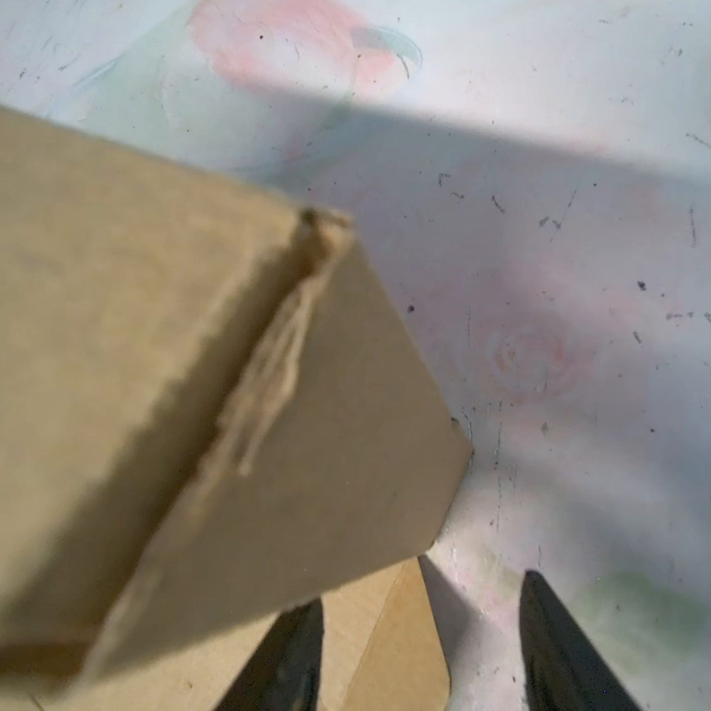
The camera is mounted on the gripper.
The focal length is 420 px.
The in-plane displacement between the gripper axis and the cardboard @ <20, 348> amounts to 4cm left and 7cm up.
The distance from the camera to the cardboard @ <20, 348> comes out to 4cm.
